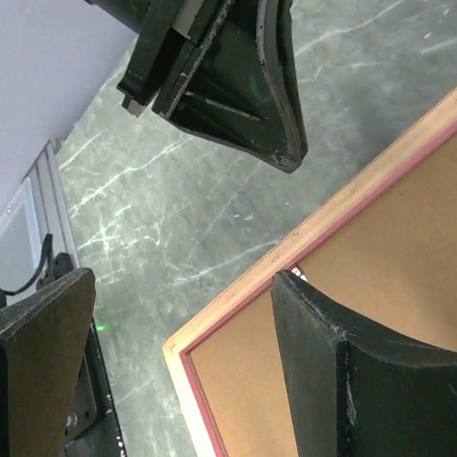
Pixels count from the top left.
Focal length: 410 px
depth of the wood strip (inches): 8.6
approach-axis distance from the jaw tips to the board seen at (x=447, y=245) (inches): 1.8
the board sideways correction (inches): 5.2 right
